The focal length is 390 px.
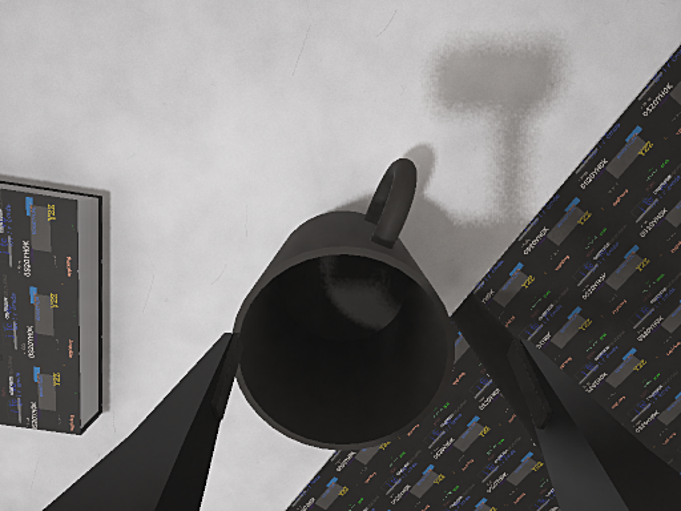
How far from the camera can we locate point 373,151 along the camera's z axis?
0.752 feet

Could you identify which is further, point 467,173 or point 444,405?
point 444,405

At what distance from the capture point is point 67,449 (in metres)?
0.283

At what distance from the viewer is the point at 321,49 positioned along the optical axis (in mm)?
216

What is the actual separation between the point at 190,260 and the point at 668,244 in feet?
3.982

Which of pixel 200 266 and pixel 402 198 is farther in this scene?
pixel 200 266

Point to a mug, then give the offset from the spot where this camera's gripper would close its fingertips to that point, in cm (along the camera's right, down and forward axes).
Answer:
[346, 329], offset (-0.7, 2.1, 13.1)

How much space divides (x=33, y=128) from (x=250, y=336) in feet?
0.614

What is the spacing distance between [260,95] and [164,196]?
0.084 m

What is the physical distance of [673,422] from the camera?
1.135 m

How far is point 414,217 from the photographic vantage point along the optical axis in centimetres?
23.9

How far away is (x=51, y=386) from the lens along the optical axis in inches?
9.57

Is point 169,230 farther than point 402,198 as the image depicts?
Yes

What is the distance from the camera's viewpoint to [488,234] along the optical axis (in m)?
0.241

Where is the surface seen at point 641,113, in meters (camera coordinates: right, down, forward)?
(0.723, -0.340, 0.928)

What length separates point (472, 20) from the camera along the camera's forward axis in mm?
212

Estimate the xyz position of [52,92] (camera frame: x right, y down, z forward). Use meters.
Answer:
(-0.166, -0.094, 0.223)
